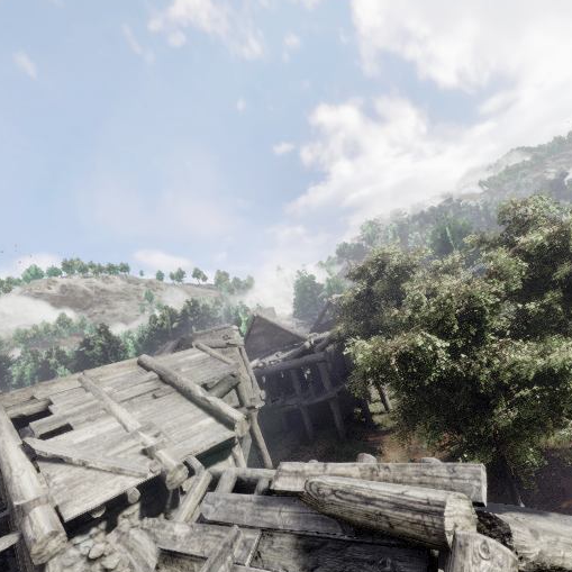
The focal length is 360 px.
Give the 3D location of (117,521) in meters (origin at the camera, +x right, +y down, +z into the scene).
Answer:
(-3.74, 5.31, 7.73)

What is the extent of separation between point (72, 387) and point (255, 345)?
16.6 metres

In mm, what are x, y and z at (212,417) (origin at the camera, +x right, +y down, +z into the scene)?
(-2127, 3933, 10337)

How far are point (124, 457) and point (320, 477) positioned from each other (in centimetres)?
657

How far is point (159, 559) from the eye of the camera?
179 inches

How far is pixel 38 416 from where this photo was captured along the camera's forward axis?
16.8m

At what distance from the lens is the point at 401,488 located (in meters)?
3.05

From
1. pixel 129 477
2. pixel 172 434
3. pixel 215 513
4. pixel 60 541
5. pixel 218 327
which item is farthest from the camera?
pixel 218 327

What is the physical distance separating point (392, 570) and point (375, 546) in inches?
10.1

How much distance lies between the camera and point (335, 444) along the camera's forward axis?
1883cm

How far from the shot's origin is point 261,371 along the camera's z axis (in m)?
23.8

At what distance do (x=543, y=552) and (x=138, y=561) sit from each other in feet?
15.6

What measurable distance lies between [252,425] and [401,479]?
10948 mm

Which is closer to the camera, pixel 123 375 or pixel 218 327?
pixel 123 375

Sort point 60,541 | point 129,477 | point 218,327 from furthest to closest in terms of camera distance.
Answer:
point 218,327 → point 129,477 → point 60,541

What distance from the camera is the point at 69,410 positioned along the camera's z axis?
34.7ft

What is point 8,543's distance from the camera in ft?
21.4

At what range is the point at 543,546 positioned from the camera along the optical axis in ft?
9.07

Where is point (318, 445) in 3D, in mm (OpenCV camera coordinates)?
(1890, 9286, 19827)

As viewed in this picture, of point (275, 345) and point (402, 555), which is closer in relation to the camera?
point (402, 555)

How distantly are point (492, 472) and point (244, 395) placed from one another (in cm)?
967

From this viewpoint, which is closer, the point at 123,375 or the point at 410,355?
the point at 410,355

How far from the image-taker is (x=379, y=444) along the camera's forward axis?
60.3ft
